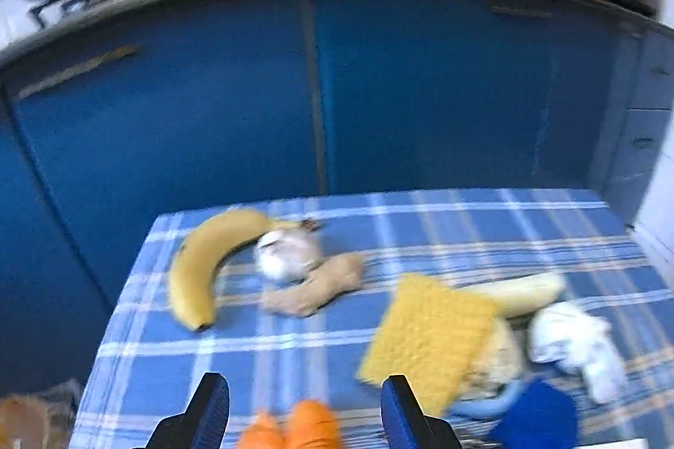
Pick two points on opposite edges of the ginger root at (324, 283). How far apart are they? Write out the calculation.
Real size ≈ 8.3 cm
Edges: (272, 311), (362, 264)
Size in pixels = √((362 - 272)² + (311 - 264)²) = 102 px
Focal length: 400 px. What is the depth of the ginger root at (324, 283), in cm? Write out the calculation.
Depth = focal length × real size / size in pixels = 400 × 8.3 / 102 = 32.5 cm
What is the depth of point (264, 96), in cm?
45.8
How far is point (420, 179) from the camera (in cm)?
63.6
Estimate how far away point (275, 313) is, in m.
0.32
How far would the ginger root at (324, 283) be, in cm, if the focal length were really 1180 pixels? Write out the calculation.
Depth = focal length × real size / size in pixels = 1180 × 8.3 / 102 = 96.0 cm
